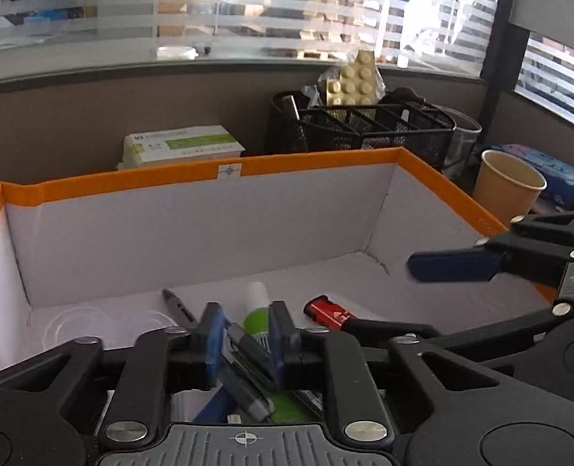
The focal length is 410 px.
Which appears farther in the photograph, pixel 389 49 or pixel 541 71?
pixel 541 71

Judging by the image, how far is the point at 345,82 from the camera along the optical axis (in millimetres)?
411

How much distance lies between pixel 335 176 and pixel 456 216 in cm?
9.2

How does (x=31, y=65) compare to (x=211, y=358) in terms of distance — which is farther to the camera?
(x=31, y=65)

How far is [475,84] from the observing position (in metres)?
0.551

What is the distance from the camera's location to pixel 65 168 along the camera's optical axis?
12.48 inches

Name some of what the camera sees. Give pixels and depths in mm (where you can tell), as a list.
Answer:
- red lighter (329, 312): 246 mm
- orange-rimmed white box (143, 178): 222 mm
- dark pen (247, 375)

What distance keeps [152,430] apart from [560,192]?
52.3cm

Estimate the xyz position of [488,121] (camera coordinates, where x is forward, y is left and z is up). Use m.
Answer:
(0.598, -0.336, 0.178)

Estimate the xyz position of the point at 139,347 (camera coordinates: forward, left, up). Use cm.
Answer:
(8.7, 3.4, -2.7)

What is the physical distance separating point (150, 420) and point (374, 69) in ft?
1.425

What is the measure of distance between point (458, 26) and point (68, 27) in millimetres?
482

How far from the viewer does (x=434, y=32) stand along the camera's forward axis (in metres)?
0.461

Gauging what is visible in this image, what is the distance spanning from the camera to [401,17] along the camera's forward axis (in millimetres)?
420

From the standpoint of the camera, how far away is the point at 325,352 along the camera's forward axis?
0.300 feet

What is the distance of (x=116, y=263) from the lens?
250 mm

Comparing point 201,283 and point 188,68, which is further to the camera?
point 188,68

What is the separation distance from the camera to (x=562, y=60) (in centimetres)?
46.4
